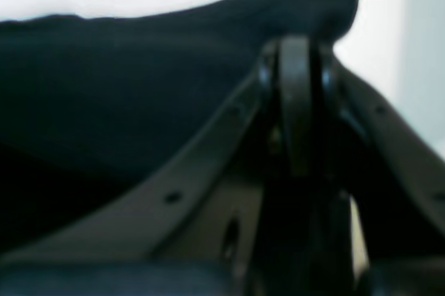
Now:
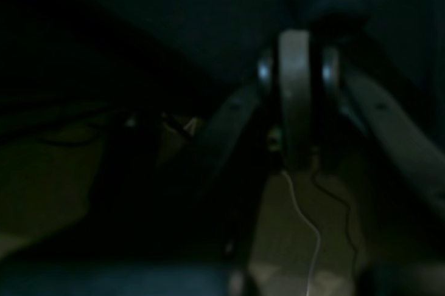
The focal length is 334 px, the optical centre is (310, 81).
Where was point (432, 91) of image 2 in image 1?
out of view
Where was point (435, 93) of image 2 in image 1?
out of view
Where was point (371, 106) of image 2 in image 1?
on the gripper
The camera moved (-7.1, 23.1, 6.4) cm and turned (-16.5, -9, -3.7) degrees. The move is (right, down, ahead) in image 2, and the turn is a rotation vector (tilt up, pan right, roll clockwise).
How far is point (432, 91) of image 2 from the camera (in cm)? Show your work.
In image 1: out of view, so can't triangulate
Depth by eye ≈ 16.9 cm
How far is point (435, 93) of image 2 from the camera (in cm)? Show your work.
In image 1: out of view, so can't triangulate
Depth by eye ≈ 16.9 cm
